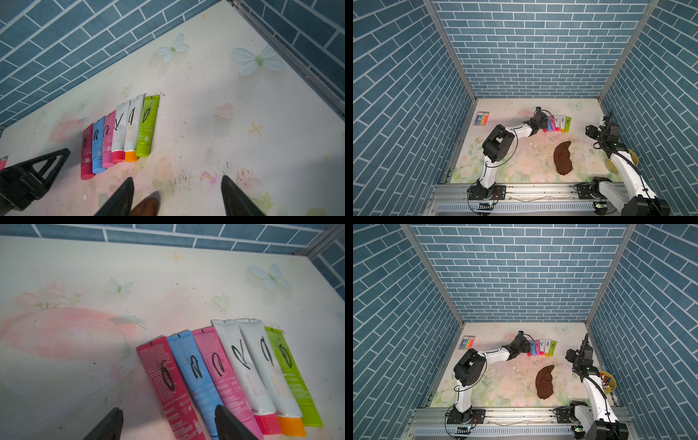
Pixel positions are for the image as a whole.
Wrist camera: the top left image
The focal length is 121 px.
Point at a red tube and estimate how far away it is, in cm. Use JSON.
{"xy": [86, 148], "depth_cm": 34.3}
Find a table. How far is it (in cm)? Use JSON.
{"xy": [183, 180], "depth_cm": 24.5}
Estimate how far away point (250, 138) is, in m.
0.233
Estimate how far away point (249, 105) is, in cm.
25.6
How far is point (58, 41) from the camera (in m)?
0.414
